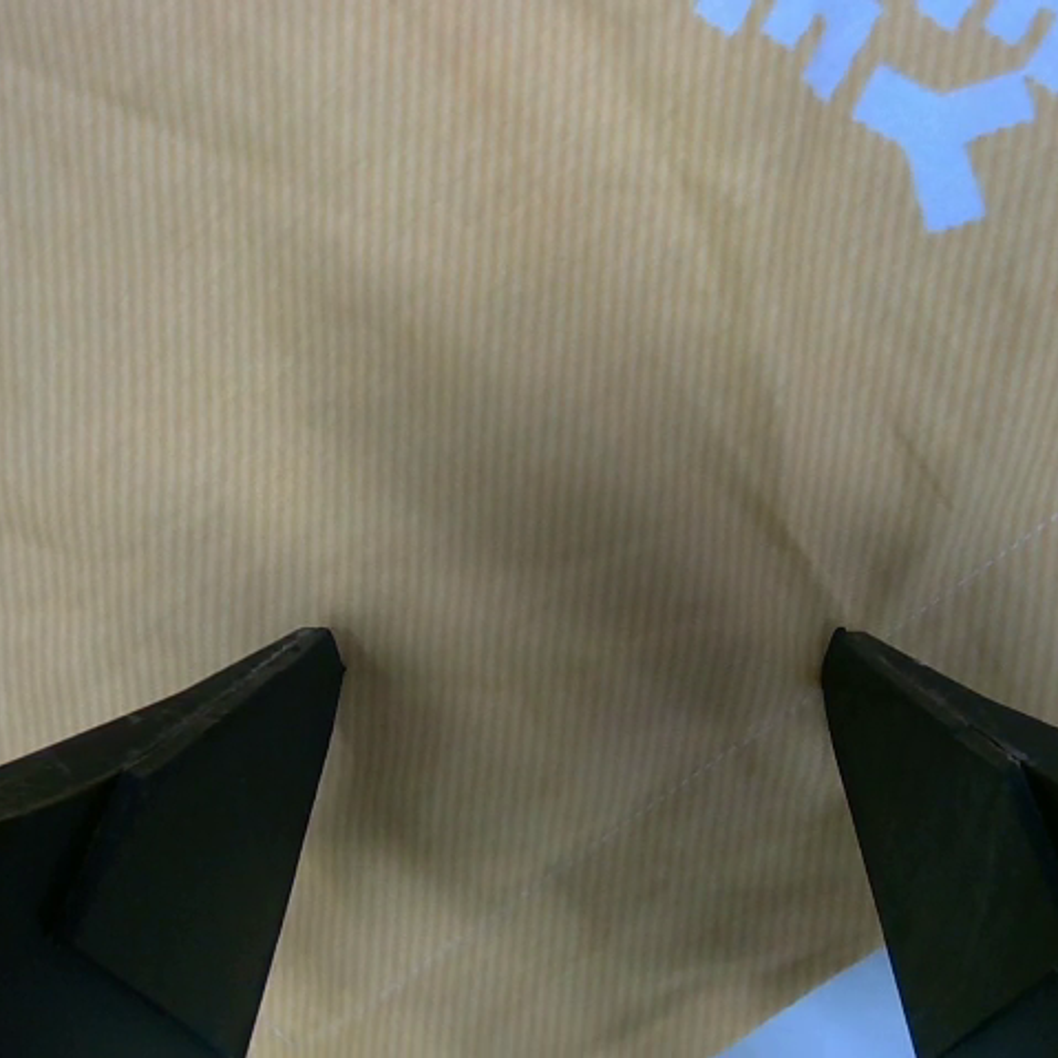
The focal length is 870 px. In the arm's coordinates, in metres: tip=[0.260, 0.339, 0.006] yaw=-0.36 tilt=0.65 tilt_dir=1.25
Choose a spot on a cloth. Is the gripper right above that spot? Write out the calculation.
Cloth: pixel (586, 352)
Where the gripper would land: (575, 648)
Error right in the image ≈ 0.002 m
Error up in the image ≈ 0.049 m
Image right, in the arm's axes = (cos(yaw), sin(yaw)) = (cos(-0.36), sin(-0.36)) = (0.936, -0.352)
Image up, in the arm's axes = (-sin(yaw), cos(yaw)) = (0.352, 0.936)
Move = error right * image right + error up * image up = 0.002 * (0.936, -0.352) + 0.049 * (0.352, 0.936) = (0.019, 0.045) m
Goal = tip + move = (0.260, 0.339) + (0.019, 0.045) = (0.279, 0.384) m
Length of the move = sqrt(0.019^2 + 0.045^2) = 0.049 m
Lined up (within 0.02 m)? 0.049 >= 0.02, so no
